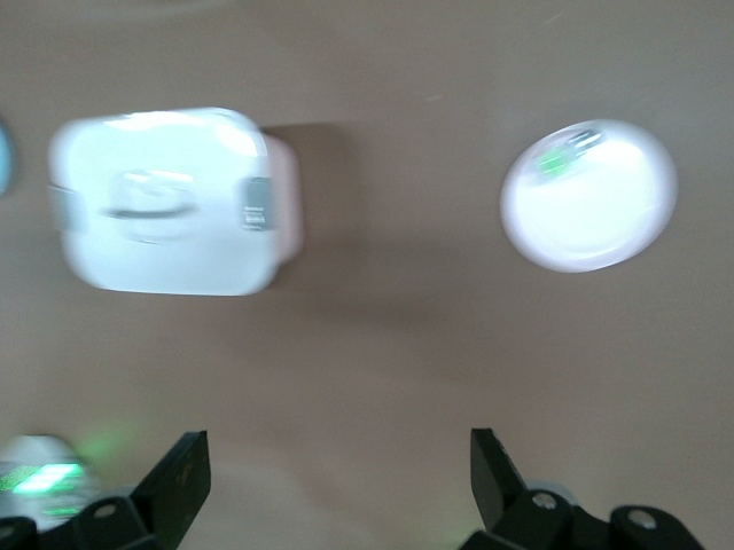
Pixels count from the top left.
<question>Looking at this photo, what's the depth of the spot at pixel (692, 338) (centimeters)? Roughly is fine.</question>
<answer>57 cm</answer>
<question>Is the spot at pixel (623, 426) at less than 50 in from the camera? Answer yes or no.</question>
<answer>Yes</answer>
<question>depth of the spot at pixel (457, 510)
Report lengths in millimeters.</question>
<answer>729 mm</answer>
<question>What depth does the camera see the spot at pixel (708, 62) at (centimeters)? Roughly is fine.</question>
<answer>51 cm</answer>
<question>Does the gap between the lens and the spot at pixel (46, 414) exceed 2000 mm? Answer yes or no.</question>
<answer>No</answer>
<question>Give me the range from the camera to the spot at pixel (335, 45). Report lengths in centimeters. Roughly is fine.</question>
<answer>63 cm</answer>
